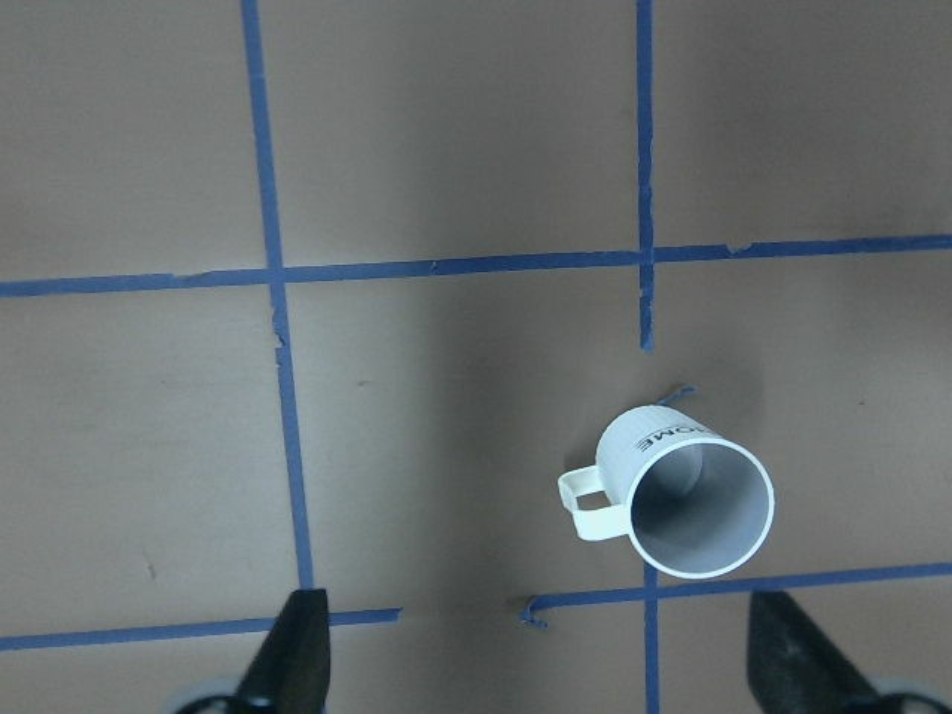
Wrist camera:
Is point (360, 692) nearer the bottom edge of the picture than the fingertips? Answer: Yes.
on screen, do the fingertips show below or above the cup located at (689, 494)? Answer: In the shot, the fingertips are below the cup located at (689, 494).
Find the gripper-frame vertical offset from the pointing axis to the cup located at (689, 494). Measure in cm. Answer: Shift 6.9 centimeters down.
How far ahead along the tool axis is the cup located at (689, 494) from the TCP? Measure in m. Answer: Approximately 0.305 meters.
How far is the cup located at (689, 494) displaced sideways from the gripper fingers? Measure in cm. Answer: Estimate: 12.8 centimeters to the right.
